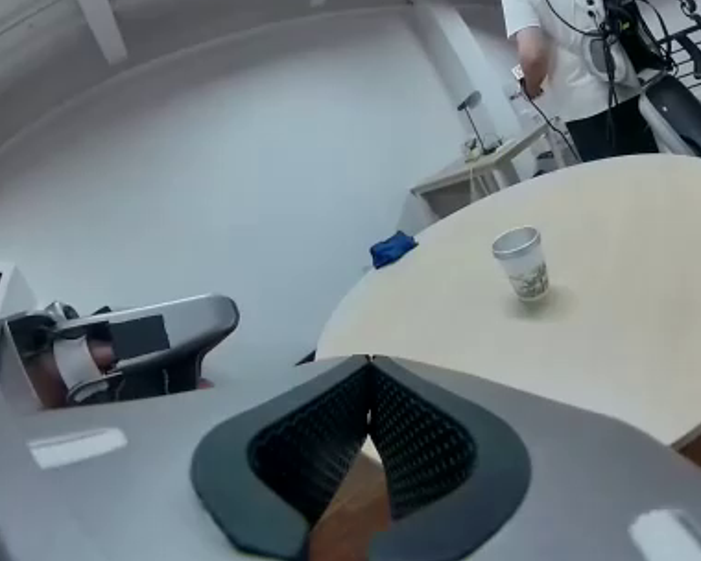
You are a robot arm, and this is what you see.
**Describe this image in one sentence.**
A wrist camera looks past a grey gripper with dark fingers at a round pale table holding a patterned cup and a crumpled blue item, with a person in a white top standing behind it.

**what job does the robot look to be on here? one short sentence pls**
It isn't clear, but the gripper may be getting ready to work with something on the table.

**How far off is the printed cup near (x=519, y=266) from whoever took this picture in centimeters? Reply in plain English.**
The printed cup near (x=519, y=266) sits about 33 cm away.

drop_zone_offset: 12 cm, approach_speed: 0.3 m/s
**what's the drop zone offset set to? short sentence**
The drop zone offset is set to 12 cm.

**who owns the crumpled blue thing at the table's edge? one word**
Unknown

